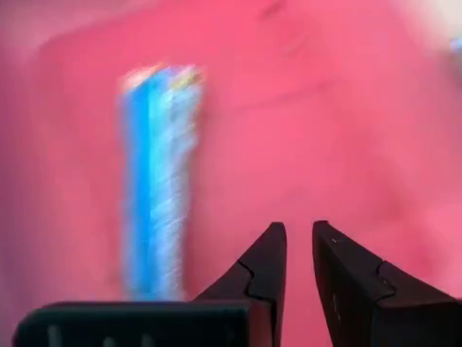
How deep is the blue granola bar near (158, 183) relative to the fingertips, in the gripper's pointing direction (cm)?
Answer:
That'd be 6.1 cm.
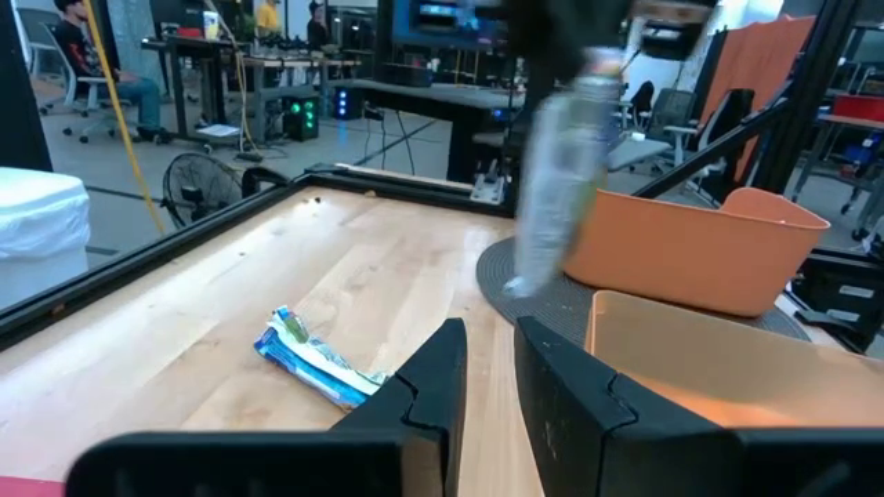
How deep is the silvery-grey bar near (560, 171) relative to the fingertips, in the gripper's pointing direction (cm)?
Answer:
That'd be 10.6 cm.
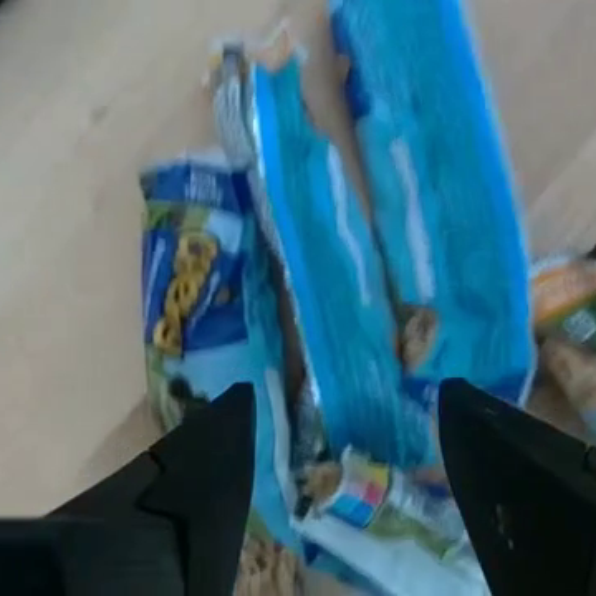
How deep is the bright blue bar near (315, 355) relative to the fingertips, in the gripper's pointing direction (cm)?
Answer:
That'd be 2.1 cm.
